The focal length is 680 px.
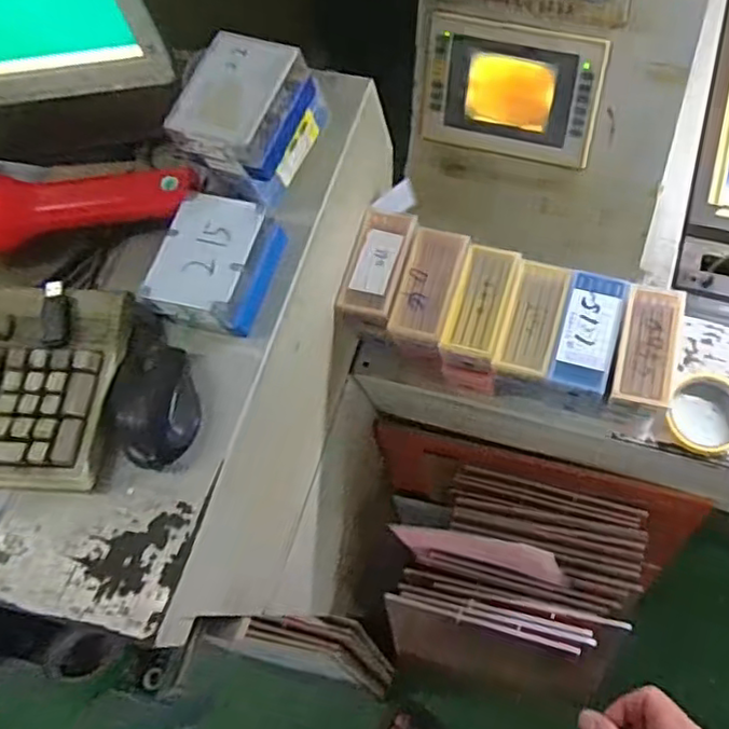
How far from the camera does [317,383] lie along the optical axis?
0.745m

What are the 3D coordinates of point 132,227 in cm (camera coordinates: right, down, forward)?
(-21.0, -13.6, 69.6)

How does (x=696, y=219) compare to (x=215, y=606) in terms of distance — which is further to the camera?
(x=696, y=219)

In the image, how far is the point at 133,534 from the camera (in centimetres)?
59.5

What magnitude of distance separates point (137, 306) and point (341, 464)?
33.9 cm

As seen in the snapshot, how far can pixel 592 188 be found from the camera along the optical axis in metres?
0.729

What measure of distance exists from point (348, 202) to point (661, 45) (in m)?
0.361

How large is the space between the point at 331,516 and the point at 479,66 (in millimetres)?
566

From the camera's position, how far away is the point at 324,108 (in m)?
0.673

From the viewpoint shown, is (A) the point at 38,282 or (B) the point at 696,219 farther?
(B) the point at 696,219

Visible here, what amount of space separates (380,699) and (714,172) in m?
1.207

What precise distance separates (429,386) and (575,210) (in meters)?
0.267

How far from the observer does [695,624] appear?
134.9 cm

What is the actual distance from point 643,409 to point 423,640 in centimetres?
96.3

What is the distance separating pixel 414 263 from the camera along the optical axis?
0.732 meters

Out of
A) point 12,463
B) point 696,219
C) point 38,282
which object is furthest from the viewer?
point 696,219

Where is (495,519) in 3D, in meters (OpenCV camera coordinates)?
(0.190, 0.209, 0.929)

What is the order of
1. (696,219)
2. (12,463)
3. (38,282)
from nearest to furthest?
(12,463) → (38,282) → (696,219)

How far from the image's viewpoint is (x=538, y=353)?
26.81 inches

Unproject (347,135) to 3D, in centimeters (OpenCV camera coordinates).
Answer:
(-0.9, -23.3, 68.3)

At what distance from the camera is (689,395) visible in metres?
0.718

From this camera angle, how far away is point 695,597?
1346mm

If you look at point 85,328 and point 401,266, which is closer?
point 85,328
